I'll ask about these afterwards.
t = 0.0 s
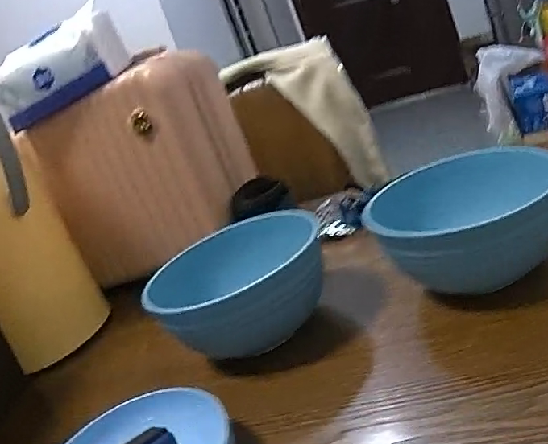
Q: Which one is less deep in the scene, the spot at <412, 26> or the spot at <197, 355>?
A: the spot at <197, 355>
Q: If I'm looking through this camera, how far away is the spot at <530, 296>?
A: 0.399 metres
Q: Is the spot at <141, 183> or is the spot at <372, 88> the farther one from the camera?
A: the spot at <372, 88>
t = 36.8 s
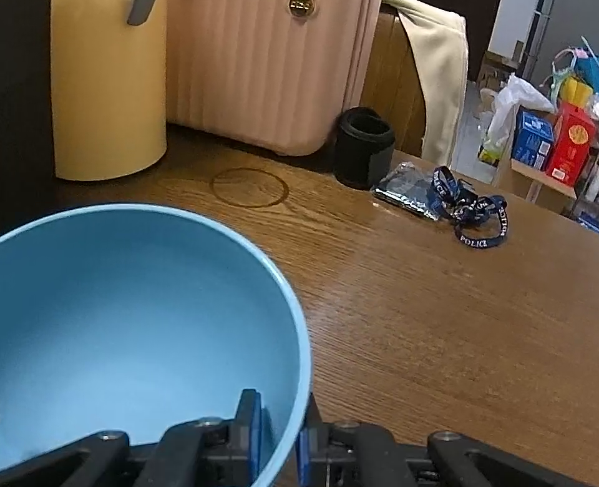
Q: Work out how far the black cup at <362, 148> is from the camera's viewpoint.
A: 0.480 metres
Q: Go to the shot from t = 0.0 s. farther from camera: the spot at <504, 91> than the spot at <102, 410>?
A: yep
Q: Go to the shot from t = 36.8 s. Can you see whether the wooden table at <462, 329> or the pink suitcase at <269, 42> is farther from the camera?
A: the pink suitcase
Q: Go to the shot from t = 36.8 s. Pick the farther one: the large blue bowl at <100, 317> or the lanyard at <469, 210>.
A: the lanyard
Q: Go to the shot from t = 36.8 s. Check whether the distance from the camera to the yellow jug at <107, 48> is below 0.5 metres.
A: yep
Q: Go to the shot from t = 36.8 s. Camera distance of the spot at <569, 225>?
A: 0.548 metres
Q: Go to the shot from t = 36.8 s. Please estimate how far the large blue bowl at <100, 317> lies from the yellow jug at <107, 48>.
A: 0.296 metres
